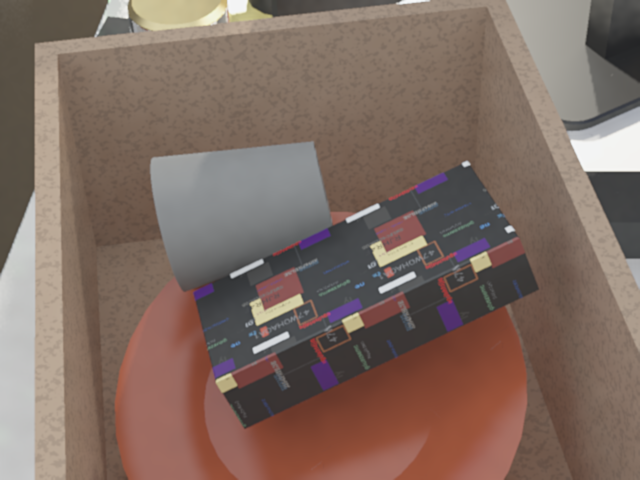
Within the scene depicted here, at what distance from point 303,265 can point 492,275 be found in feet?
0.354

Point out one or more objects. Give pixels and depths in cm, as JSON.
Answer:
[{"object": "box", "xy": [361, 294], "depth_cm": 68.4}]

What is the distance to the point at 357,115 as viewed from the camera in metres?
0.884

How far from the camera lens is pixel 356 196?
93.5 cm

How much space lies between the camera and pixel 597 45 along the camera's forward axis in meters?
1.062

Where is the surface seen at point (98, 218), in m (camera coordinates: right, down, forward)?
(-0.154, -0.015, 0.911)

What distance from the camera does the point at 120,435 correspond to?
0.742m

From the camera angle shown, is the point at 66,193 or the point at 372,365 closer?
the point at 372,365

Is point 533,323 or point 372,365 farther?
point 533,323

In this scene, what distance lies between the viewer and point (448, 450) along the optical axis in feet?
2.358

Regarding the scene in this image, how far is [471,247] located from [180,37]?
25.6cm

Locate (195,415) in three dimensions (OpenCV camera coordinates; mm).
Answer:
(-71, 101, 753)

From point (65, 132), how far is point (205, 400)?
18.6 centimetres

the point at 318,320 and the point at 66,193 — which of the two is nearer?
the point at 318,320

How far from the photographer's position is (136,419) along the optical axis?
748 millimetres

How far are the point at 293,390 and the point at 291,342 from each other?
0.030m

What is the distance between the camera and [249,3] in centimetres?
108.8

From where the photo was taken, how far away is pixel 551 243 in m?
0.757
